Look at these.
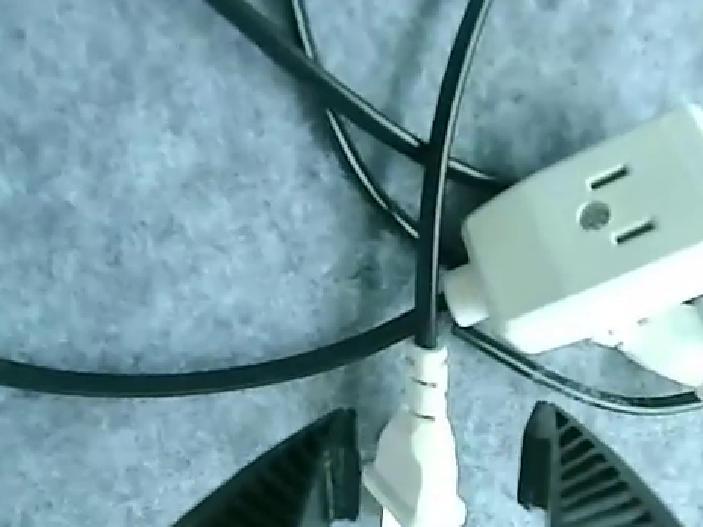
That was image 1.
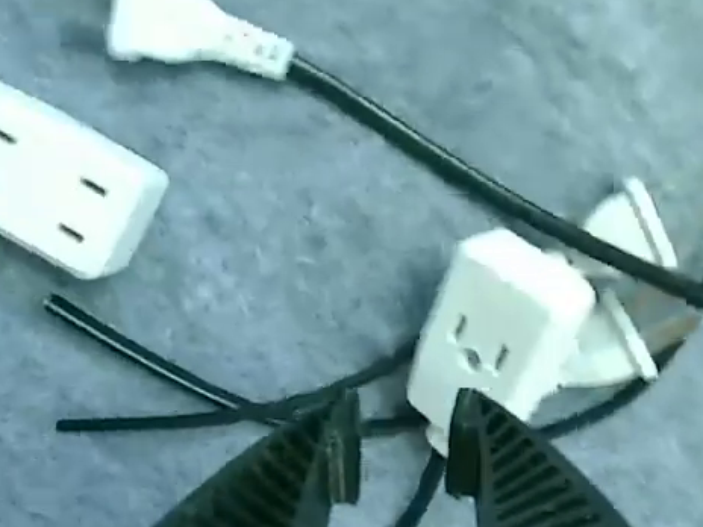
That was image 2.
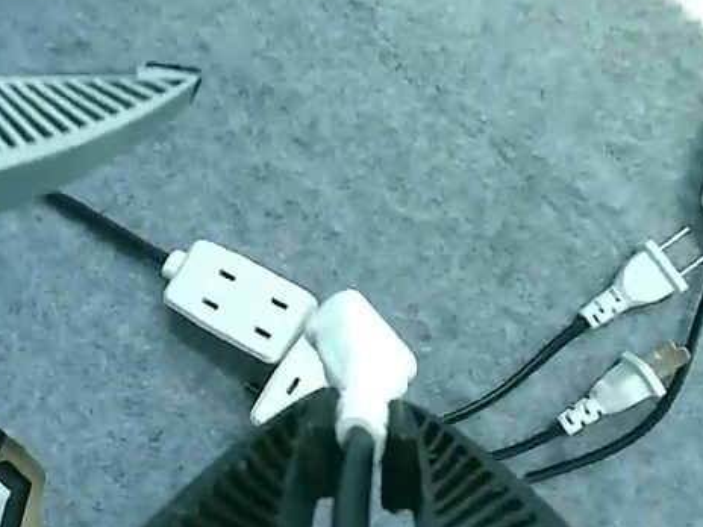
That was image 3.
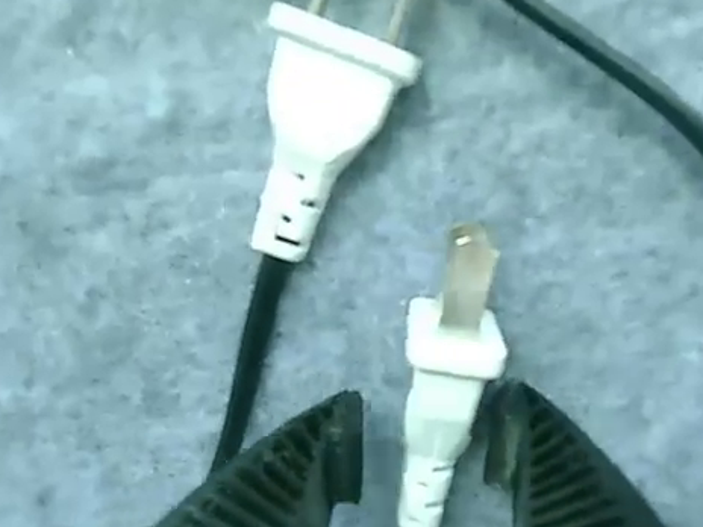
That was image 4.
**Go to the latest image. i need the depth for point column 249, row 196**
144 mm.

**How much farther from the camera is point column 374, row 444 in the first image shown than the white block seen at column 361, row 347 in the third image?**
21 mm.

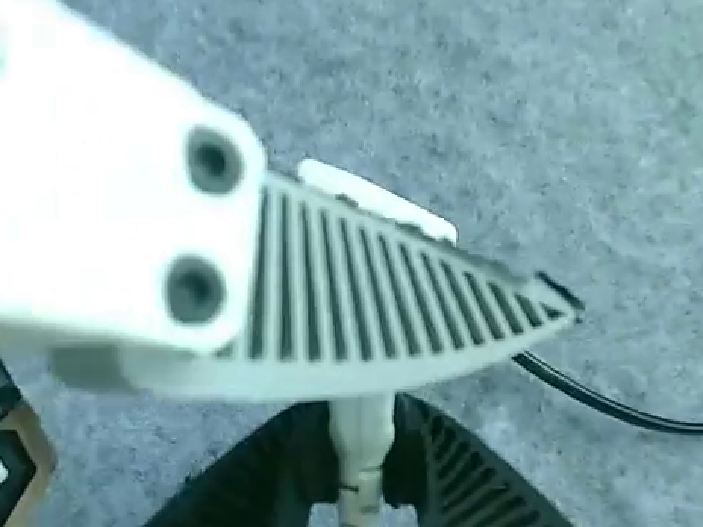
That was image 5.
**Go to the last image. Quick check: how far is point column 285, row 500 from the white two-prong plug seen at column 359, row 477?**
19 mm.

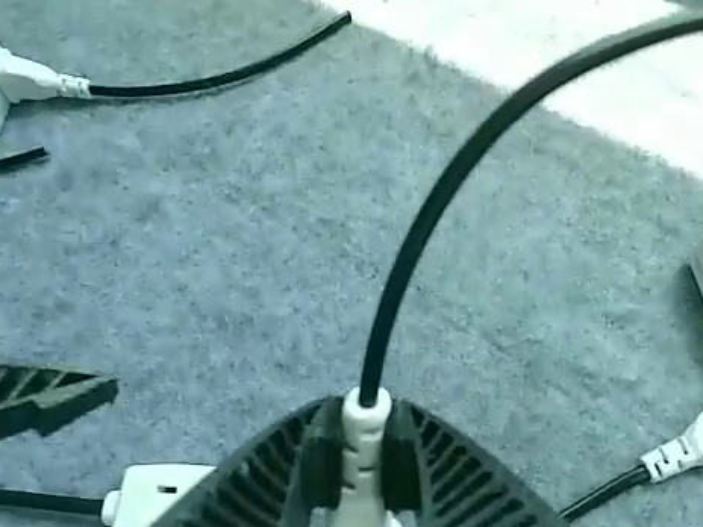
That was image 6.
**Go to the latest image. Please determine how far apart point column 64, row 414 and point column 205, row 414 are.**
123 mm.

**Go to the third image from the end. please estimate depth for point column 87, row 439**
162 mm.

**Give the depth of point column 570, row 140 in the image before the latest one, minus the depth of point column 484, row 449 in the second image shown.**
99 mm.

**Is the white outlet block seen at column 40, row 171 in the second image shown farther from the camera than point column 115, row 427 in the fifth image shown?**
No.

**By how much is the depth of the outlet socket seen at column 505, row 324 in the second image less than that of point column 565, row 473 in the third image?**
103 mm.

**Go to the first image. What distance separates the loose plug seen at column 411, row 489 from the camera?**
143 mm.

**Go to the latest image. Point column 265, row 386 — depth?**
255 mm.

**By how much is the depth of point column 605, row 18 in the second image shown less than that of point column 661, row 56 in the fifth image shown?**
41 mm.

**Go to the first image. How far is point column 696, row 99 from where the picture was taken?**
144 mm.

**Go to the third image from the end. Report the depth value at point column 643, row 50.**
123 mm.

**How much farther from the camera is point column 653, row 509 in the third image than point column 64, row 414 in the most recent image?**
113 mm.

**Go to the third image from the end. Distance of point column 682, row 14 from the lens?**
120 mm.

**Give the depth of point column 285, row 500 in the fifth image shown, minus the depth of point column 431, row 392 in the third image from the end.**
-27 mm.

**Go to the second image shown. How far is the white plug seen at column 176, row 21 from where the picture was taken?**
165 mm.

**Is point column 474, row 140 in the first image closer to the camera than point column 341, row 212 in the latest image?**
Yes.

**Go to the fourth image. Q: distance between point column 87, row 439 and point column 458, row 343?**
92 mm.

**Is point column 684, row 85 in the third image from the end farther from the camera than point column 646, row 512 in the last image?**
No.

